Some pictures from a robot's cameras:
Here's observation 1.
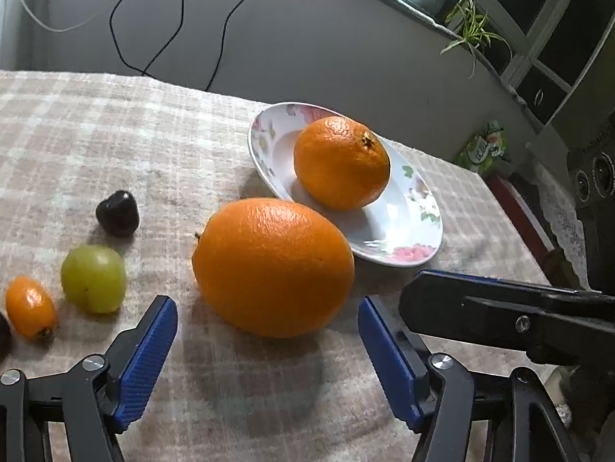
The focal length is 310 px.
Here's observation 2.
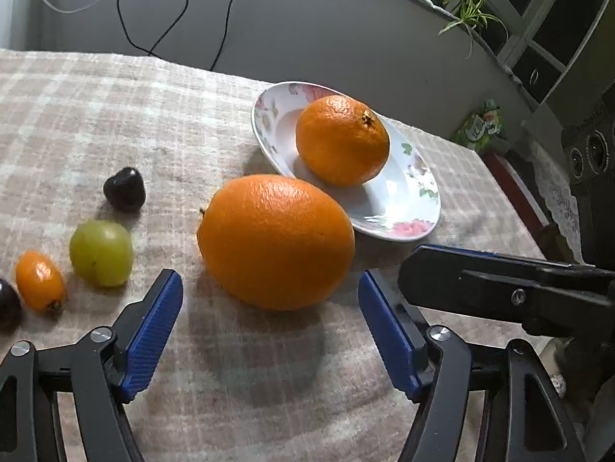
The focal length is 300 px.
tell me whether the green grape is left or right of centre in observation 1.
Left

